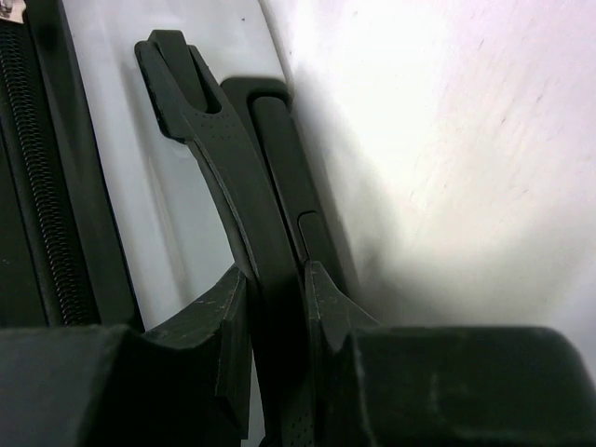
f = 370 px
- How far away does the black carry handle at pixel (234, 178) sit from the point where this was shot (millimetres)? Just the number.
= 124
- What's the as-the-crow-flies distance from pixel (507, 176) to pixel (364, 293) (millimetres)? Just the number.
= 91
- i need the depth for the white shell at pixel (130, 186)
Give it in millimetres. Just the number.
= 136
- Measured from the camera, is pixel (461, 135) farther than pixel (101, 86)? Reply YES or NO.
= NO.
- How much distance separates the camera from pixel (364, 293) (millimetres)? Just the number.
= 179
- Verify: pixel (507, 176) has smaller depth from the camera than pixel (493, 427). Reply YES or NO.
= NO.
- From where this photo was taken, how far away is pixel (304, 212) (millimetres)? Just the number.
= 168
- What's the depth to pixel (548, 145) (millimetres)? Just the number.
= 98
